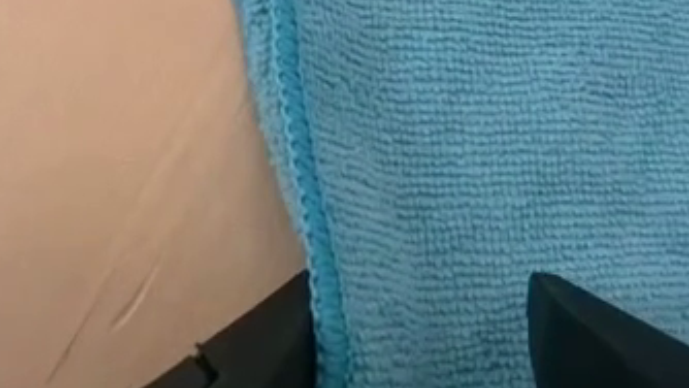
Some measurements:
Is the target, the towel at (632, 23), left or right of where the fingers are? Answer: Right
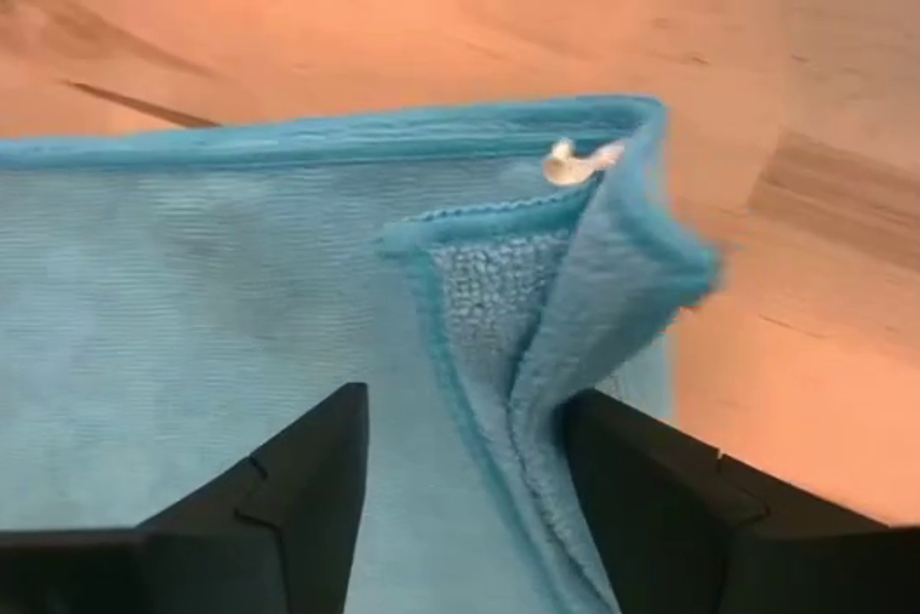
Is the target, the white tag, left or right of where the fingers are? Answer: Right
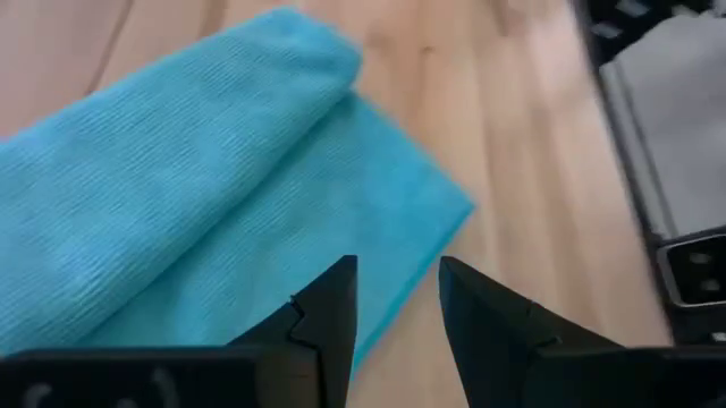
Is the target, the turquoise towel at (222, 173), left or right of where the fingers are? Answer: Left
